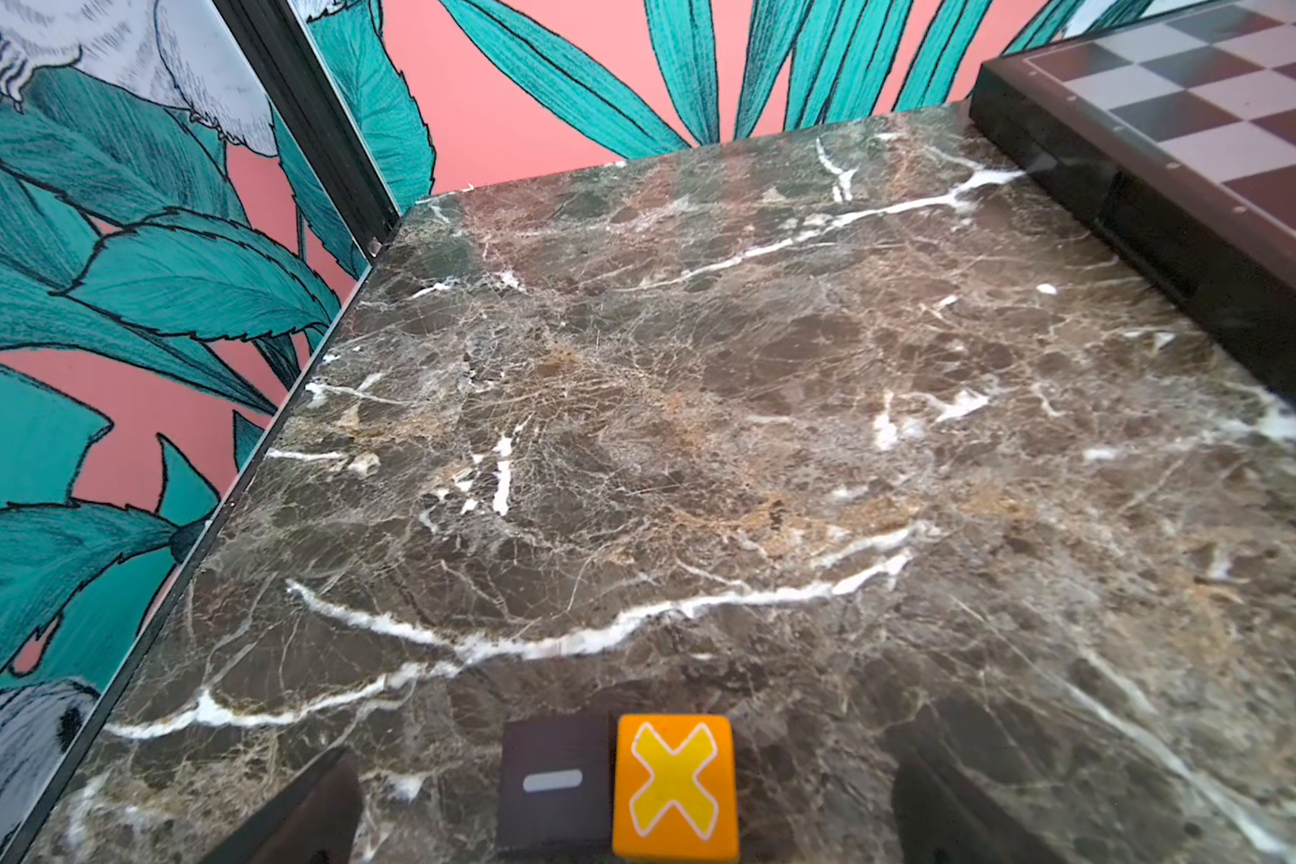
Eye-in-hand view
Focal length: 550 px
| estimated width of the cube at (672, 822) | 28 mm |
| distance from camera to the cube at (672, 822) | 125 mm |
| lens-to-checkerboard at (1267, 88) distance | 218 mm |
